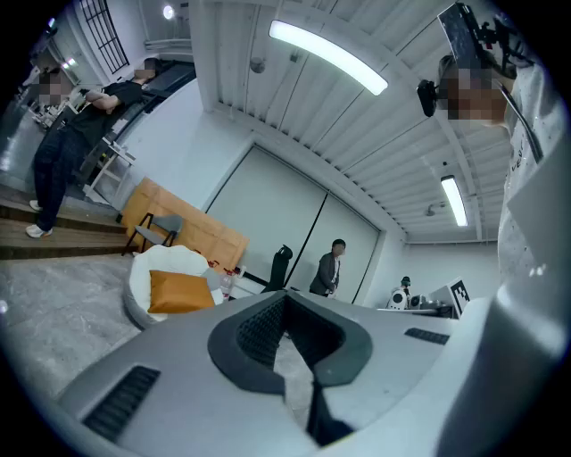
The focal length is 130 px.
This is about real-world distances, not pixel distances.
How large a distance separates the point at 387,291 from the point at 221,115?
529.2 centimetres

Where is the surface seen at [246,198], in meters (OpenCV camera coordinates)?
(-0.637, -0.472, 2.185)

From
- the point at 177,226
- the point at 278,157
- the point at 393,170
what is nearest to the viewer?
the point at 177,226

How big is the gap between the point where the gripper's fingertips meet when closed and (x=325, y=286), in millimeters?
1913

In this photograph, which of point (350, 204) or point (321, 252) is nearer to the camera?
point (321, 252)

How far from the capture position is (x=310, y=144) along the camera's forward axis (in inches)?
85.22

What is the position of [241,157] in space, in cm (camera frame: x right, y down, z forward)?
(-76.7, -122.6, 217.0)

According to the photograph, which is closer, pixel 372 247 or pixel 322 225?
pixel 322 225

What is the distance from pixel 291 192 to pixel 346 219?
4.330 feet

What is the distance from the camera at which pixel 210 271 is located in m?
1.265

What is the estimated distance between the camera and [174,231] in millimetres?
1313

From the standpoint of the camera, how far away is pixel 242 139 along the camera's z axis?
2.067 meters

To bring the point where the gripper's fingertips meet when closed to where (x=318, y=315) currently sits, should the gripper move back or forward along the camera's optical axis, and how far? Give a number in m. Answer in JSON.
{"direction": "back", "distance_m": 0.039}

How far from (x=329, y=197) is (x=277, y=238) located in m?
1.361

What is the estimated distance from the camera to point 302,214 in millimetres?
2438

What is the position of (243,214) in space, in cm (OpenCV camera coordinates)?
(-68.0, -19.7, 214.2)

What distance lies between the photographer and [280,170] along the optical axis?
2.415 m

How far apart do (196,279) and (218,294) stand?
25.0 cm

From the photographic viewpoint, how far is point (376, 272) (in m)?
2.575

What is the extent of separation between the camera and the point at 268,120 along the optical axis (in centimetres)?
201.7

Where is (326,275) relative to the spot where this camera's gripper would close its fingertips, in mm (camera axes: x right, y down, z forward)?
(570, 628, 1664)

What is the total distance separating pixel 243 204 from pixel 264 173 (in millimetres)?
700

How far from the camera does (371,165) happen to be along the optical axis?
192.0 centimetres

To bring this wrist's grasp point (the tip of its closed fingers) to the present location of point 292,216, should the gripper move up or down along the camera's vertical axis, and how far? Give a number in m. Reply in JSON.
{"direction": "up", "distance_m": 0.236}

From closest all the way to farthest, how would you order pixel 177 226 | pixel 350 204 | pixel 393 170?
pixel 177 226, pixel 393 170, pixel 350 204

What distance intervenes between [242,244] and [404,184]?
2.853 metres
